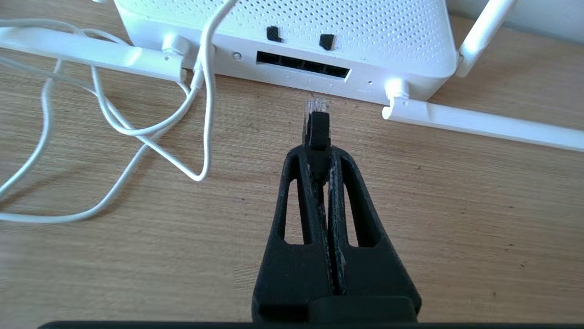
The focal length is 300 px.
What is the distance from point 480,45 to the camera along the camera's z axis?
0.180 metres

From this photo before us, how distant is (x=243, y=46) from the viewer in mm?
158

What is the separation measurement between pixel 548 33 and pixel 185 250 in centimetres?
30.9

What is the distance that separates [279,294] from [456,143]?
0.543 ft

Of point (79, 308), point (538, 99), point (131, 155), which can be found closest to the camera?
point (79, 308)

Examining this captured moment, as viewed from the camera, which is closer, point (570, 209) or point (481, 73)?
point (570, 209)

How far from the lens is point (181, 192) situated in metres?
0.150

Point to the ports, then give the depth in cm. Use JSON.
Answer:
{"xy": [302, 65], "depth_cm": 17.0}

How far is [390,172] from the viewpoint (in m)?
0.172

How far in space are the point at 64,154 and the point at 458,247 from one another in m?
0.209

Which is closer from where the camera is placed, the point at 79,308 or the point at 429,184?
the point at 79,308

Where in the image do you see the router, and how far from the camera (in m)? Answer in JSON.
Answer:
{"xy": [319, 22], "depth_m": 0.163}

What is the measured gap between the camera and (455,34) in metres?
0.218

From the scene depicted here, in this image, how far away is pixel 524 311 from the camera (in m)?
0.147

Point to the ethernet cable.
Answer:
(317, 130)

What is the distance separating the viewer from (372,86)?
17.5cm

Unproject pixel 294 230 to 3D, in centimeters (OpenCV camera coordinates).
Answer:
(0.3, 3.2, 15.3)

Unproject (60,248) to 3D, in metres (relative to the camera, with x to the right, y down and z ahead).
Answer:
(-0.102, 0.036, 0.133)

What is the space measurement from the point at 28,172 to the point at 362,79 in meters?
0.176

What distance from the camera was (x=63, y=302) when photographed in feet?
0.412
